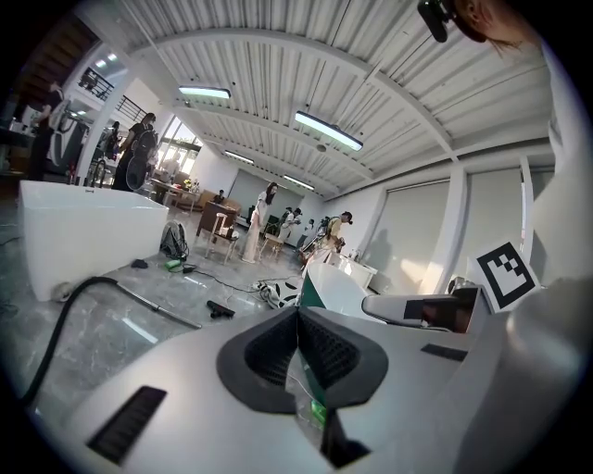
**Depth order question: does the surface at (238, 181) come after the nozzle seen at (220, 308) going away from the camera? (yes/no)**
Yes

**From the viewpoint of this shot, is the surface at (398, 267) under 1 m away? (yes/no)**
No

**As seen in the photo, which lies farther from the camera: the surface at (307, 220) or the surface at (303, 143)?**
Probably the surface at (307, 220).

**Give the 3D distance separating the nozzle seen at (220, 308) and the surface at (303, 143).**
The distance is about 3.22 m.

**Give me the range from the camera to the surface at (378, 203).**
Roughly 2.83 m.

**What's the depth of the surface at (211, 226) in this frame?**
It's about 2.58 m away.

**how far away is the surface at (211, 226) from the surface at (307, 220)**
Somewhere around 3.16 m.

